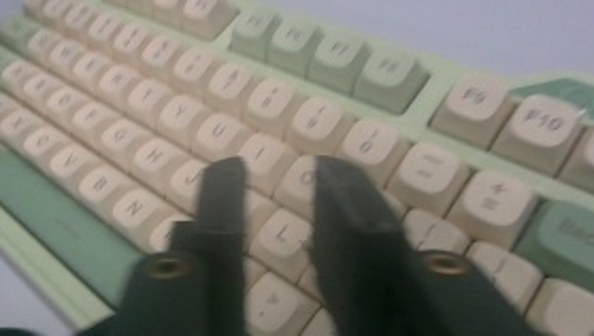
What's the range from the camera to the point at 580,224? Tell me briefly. It's roughly 0.119 m from the lens.
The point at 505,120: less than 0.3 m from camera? Yes.
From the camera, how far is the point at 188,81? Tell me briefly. It's about 0.172 m away.
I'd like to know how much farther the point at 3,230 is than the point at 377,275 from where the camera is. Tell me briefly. About 0.079 m.
